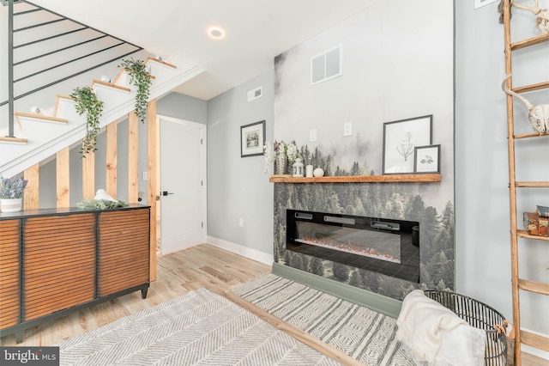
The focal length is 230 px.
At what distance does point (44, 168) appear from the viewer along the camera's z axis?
2818 mm

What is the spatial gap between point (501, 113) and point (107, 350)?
10.5 feet

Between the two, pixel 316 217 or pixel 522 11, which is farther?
pixel 316 217

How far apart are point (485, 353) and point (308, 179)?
177cm

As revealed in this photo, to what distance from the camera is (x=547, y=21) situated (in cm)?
145

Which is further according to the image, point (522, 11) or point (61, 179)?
point (61, 179)

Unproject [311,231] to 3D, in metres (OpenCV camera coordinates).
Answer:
(0.43, 0.56, 2.69)

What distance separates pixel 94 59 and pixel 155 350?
3627mm

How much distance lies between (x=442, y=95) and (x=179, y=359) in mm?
2644

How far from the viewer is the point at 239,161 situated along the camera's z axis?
3768mm

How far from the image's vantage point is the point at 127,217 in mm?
2197

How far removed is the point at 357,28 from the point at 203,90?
261 centimetres

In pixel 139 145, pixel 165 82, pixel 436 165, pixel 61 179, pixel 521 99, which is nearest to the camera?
pixel 521 99

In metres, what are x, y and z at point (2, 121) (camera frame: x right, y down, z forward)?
(-2.99, -0.67, 2.56)

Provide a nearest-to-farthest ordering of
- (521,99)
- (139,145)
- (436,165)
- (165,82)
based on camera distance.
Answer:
(521,99)
(436,165)
(165,82)
(139,145)

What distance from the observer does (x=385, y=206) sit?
2.04 metres

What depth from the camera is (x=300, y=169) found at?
2641 mm

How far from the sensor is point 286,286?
8.49 feet

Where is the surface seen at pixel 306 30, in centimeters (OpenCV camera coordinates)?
(35, -164, 251)

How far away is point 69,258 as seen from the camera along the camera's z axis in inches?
73.2

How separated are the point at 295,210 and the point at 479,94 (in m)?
1.91

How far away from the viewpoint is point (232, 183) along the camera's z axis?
3.88 m

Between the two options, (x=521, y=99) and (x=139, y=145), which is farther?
(x=139, y=145)
